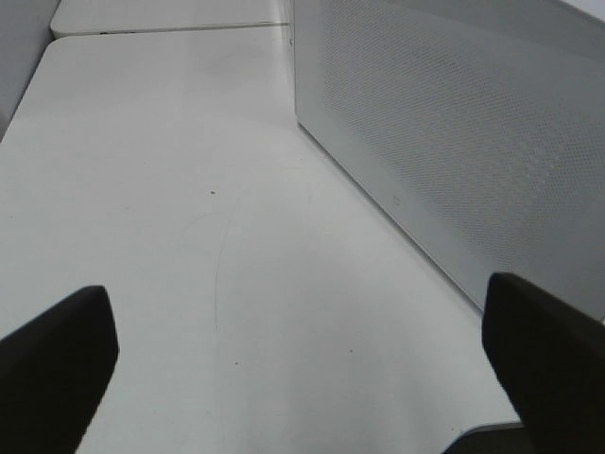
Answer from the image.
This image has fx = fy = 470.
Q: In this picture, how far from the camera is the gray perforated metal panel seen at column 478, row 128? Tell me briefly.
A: Looks like 30.6 centimetres.
